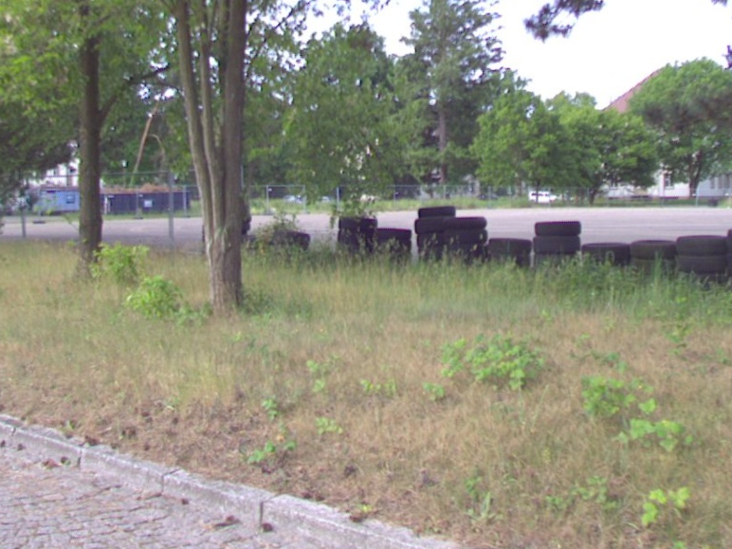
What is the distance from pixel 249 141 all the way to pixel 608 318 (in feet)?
13.3

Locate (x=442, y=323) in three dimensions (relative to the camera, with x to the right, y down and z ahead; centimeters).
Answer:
(71, 43, 886)

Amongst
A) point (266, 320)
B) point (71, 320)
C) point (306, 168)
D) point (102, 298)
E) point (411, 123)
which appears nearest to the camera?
point (266, 320)

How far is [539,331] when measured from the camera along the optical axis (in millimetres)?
8190

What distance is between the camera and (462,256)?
13.0m

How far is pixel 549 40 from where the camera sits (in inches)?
385

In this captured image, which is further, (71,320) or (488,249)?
(488,249)

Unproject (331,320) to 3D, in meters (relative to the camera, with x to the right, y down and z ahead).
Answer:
(-0.31, 0.39, 8.47)

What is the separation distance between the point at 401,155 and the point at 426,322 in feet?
19.6

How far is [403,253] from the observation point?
13.6 meters

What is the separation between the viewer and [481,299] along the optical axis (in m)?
10.2

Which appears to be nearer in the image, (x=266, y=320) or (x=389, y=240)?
(x=266, y=320)

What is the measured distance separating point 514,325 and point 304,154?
542 cm

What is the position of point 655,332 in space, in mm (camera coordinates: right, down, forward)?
(2431, 462, 8054)

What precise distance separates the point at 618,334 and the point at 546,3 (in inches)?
156

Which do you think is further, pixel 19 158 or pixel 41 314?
pixel 19 158

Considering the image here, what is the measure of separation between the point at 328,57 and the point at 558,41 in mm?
2792

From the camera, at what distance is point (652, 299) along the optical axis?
10676 mm

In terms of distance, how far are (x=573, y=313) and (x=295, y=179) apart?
4.91 m

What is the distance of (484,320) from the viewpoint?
899 centimetres

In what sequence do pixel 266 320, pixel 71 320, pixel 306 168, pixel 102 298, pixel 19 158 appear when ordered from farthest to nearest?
pixel 19 158 → pixel 306 168 → pixel 102 298 → pixel 71 320 → pixel 266 320

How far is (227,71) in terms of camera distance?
980 centimetres

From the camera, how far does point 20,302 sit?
10072 mm
